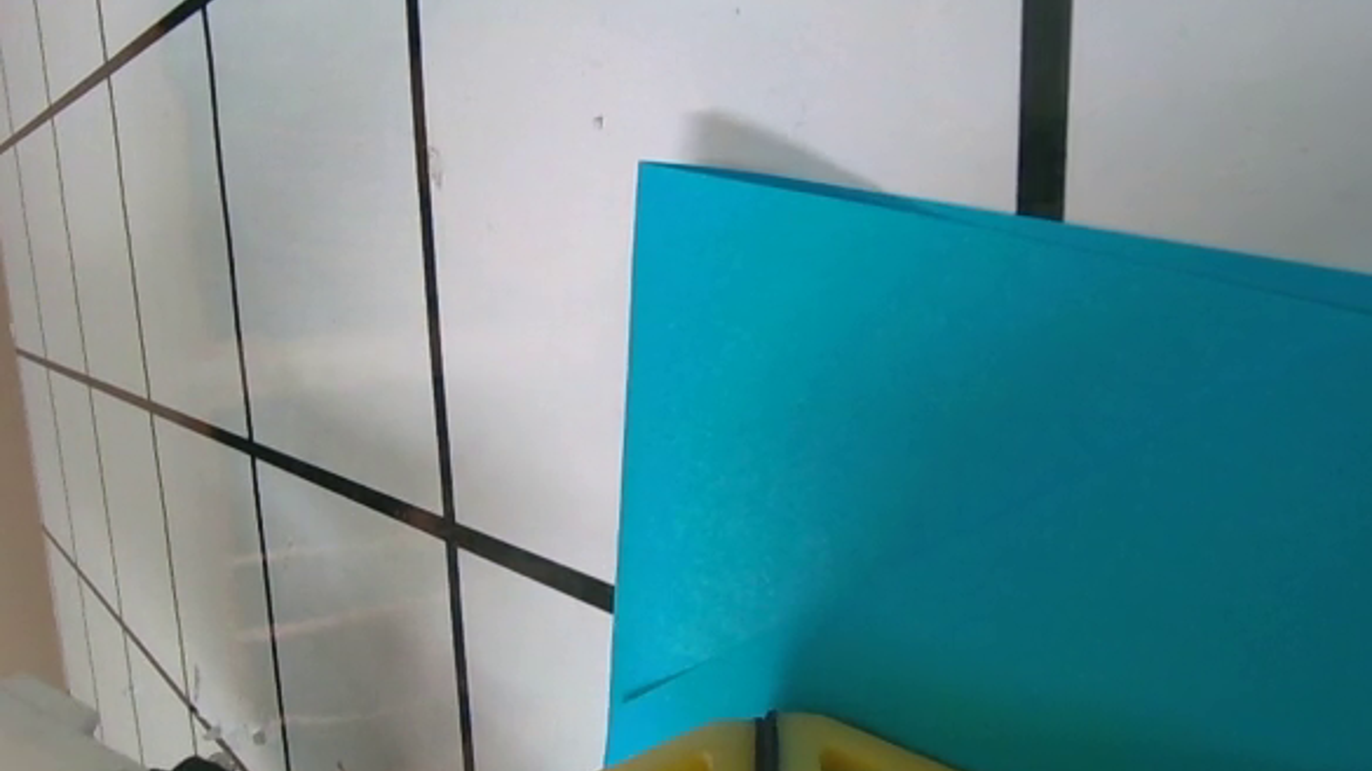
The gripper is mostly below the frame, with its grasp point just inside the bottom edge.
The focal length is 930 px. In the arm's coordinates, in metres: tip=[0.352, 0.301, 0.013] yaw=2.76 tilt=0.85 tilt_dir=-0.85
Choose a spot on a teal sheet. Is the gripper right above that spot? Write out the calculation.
Teal sheet: pixel (1054, 558)
Where the gripper would land: (779, 764)
Gap right in the image ≈ 0.030 m
Gap up in the image ≈ 0.027 m
Image right, in the arm's axes = (cos(yaw), sin(yaw)) = (cos(2.76), sin(2.76)) = (-0.928, 0.372)
Image up, in the arm's axes = (-sin(yaw), cos(yaw)) = (-0.372, -0.928)
Move = gap right * image right + gap up * image up = 0.030 * (-0.928, 0.372) + 0.027 * (-0.372, -0.928) = (-0.038, -0.014) m
New position = tip + move = (0.352, 0.301) + (-0.038, -0.014) = (0.314, 0.287) m
Length of the move = sqrt((-0.038)^2 + (-0.014)^2) = 0.040 m
Lined up (within 0.02 m)? 0.040 >= 0.02, so no
